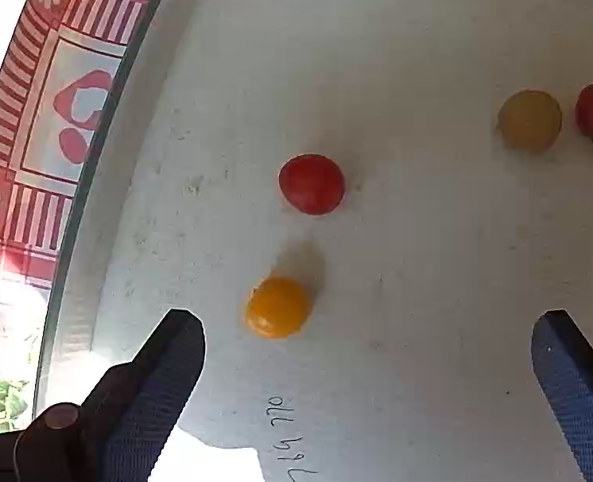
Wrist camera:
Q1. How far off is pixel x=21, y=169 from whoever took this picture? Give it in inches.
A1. Roughly 7 in.

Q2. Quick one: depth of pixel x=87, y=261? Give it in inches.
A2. It's about 7 in away.

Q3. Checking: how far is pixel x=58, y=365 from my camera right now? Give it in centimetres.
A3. Somewhere near 17 cm.

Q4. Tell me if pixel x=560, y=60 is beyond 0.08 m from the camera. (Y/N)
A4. Y

